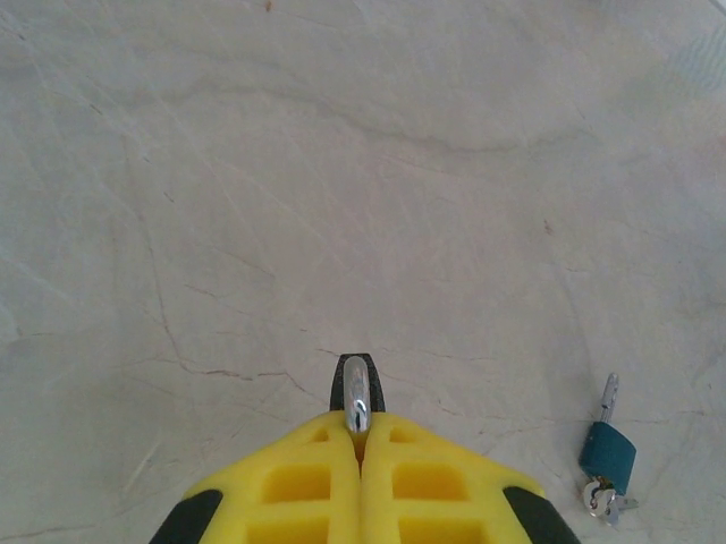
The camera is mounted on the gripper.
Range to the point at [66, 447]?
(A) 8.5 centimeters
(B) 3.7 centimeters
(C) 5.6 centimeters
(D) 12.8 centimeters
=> (D)
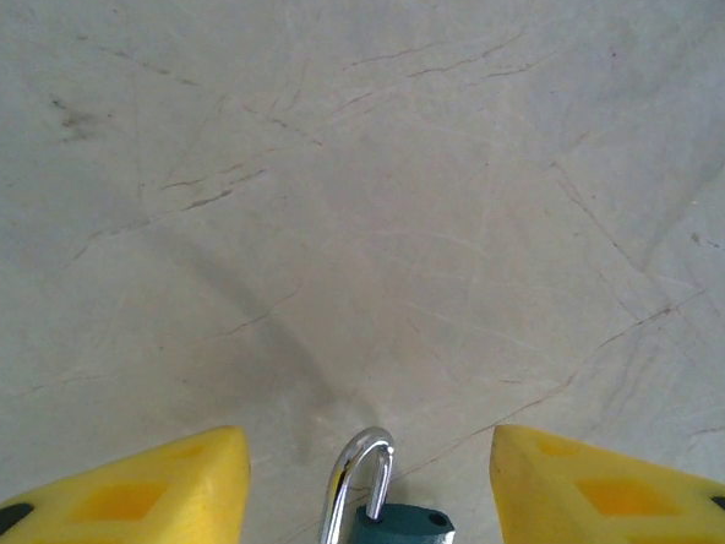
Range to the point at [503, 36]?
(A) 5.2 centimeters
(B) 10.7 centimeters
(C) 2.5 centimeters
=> (B)
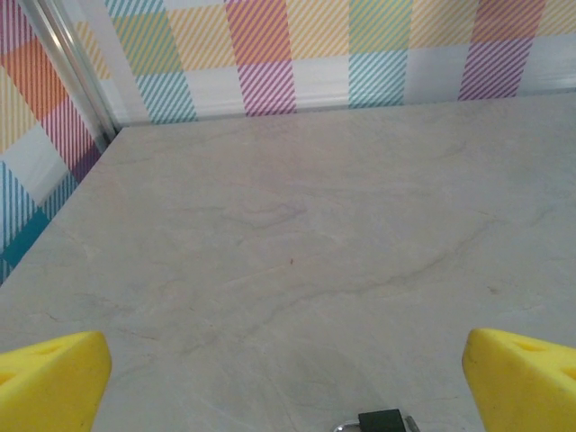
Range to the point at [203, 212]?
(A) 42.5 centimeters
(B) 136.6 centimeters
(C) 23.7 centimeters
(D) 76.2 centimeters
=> (A)
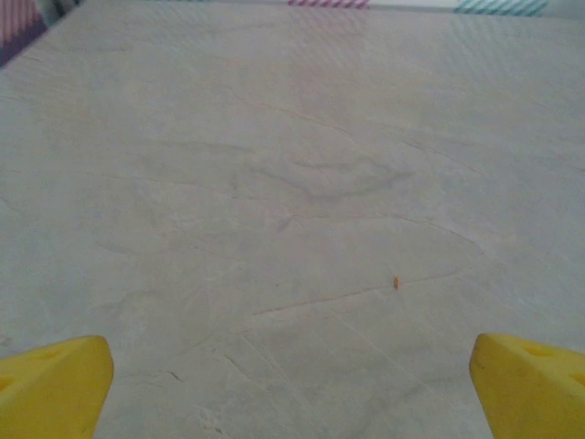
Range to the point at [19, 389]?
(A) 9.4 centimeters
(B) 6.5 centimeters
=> (B)
